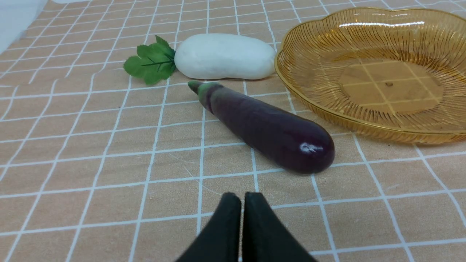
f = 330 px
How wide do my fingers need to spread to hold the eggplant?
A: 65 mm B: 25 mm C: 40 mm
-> C
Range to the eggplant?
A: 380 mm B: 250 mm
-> B
